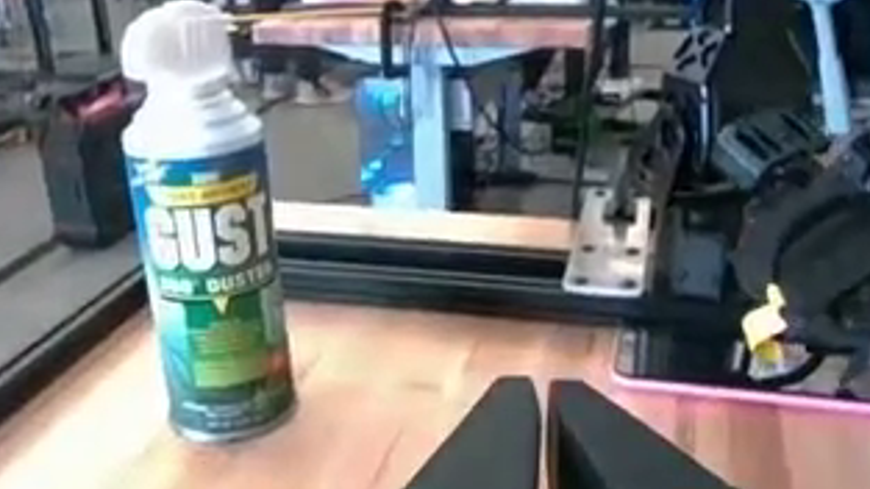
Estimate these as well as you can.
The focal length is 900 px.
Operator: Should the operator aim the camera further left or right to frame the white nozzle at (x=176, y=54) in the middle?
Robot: Left.
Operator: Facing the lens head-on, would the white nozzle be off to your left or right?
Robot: Right.
